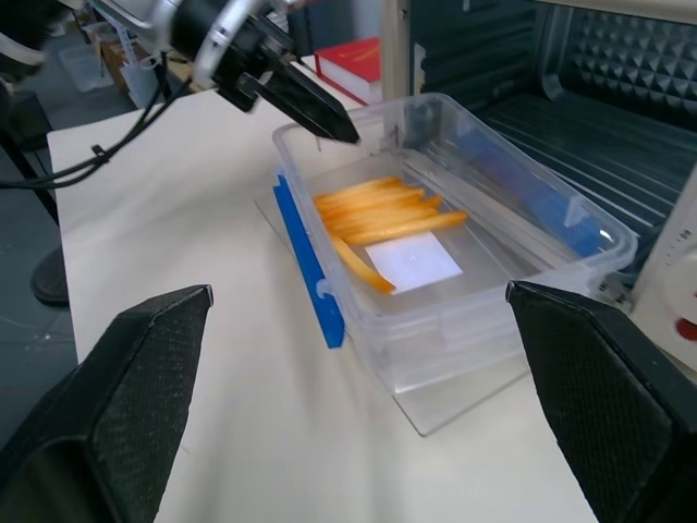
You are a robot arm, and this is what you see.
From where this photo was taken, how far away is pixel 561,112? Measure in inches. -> 16.3
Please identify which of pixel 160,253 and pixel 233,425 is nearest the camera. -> pixel 233,425
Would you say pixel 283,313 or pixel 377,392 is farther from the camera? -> pixel 283,313
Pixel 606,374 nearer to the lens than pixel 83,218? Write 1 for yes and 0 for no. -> 1
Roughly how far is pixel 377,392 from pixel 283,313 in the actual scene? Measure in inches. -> 3.5
